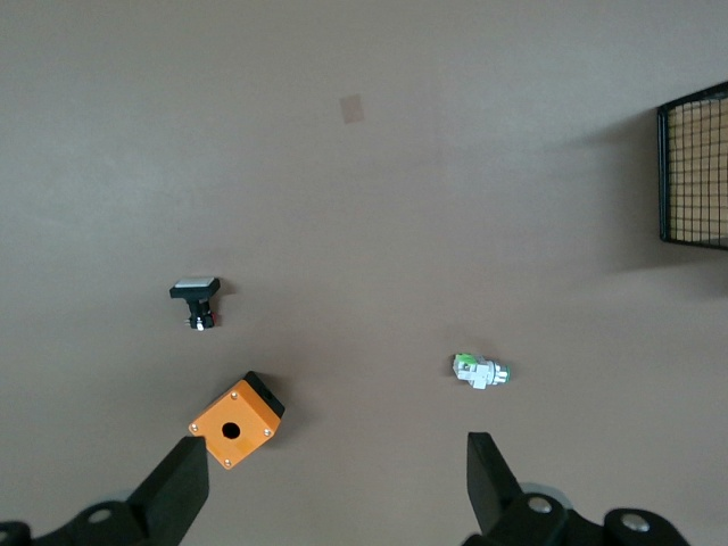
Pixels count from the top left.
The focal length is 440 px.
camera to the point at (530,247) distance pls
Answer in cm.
52.6 cm.
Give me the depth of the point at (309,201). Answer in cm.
52.4 cm.
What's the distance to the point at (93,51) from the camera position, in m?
0.500 m.
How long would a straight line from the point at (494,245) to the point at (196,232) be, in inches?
14.2 in.
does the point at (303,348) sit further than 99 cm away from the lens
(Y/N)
N.
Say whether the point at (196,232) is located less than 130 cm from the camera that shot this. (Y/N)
Y.
